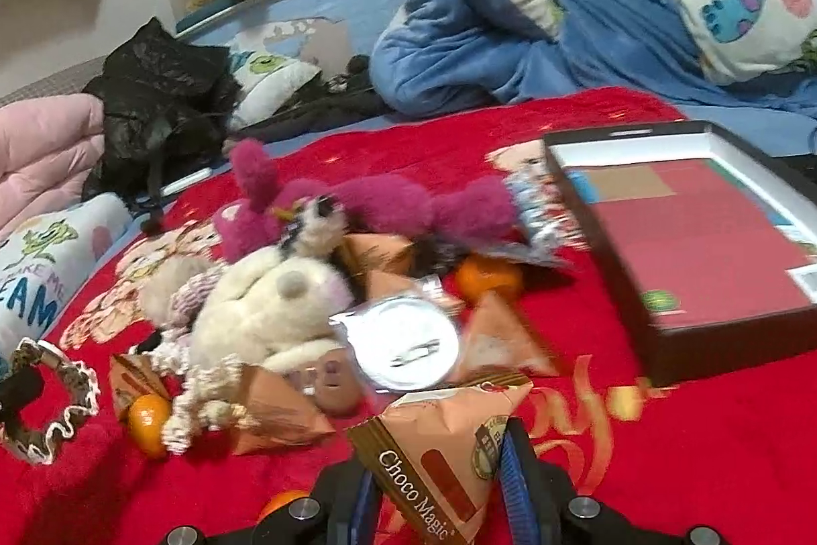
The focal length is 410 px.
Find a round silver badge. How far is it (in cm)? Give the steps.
Pixel: (407, 349)
Edge pixels: (357, 363), (455, 323)
Size in the image = √((455 − 357)² + (363 − 323)²) = 106 px
Actual size ≈ 5.7 cm
Distance from the camera = focal length × actual size ÷ size in the image = 410 × 5.7 ÷ 106 = 22.0 cm
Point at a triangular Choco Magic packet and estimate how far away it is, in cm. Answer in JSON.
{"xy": [437, 473], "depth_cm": 9.9}
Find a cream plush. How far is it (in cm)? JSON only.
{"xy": [269, 305], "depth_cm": 22.0}
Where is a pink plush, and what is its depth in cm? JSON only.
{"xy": [390, 205], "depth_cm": 25.6}
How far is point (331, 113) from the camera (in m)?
0.888
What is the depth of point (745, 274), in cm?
21.5
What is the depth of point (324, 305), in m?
0.224
